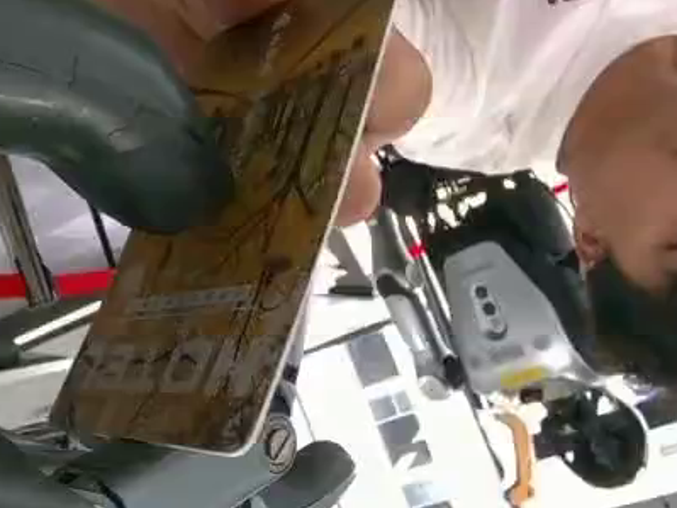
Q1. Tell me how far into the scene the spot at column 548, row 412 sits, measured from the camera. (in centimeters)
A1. I'd estimate 186.4cm.

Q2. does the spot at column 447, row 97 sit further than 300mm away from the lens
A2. yes

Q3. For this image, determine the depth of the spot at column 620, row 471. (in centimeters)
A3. The camera is 182.3cm from the spot at column 620, row 471.

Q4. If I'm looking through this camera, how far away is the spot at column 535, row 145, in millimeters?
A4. Around 793mm.

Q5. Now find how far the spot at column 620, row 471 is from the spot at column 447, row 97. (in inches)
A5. Approximately 54.2in.

